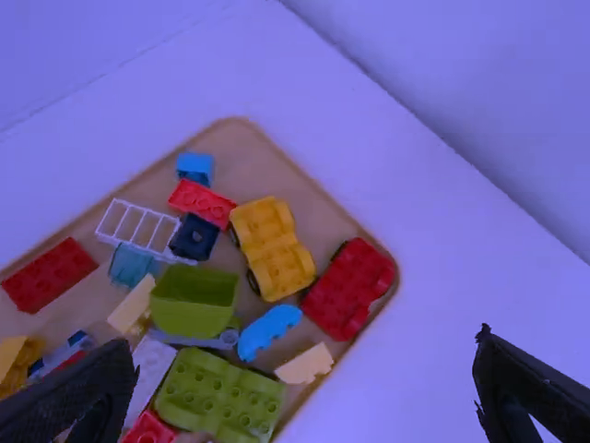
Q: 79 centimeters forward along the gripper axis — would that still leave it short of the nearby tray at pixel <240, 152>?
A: no
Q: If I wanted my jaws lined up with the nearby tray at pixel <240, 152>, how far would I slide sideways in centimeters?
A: 7.0 to the left
